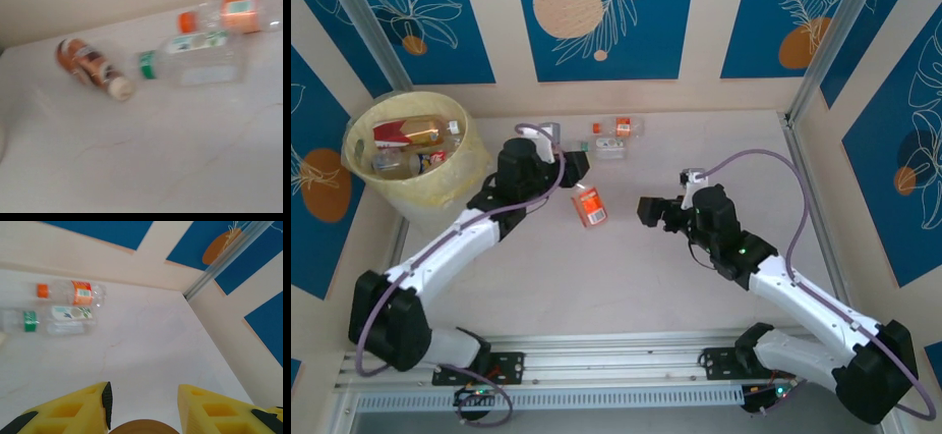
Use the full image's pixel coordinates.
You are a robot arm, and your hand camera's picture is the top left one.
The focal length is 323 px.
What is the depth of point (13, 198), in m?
0.474
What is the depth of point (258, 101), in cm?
37.8
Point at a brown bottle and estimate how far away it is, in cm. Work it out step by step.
Location: (92, 66)
Opposite edges: (85, 84), (105, 56)
Apparent span = sqrt((105 - 85)**2 + (84 - 56)**2) = 34 px
True span ~ 5.4 cm
Depth = focal length * true span / apparent span = 323 * 5.4 / 34 = 51.3 cm
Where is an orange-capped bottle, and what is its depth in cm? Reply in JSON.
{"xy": [245, 8], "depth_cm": 40.4}
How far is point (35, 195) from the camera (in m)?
0.458
